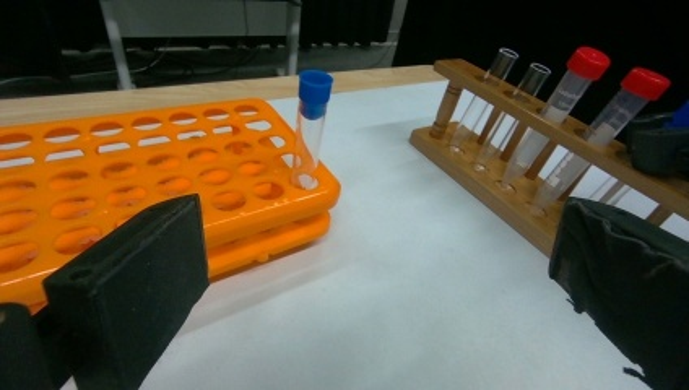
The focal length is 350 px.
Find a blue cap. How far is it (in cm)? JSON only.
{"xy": [314, 78], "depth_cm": 17.1}
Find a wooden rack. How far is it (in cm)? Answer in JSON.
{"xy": [667, 190], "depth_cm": 19.9}
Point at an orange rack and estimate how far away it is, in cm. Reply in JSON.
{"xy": [90, 168], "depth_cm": 18.7}
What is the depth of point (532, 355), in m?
0.202
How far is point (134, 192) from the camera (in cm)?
18.1
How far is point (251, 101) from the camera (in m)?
0.272
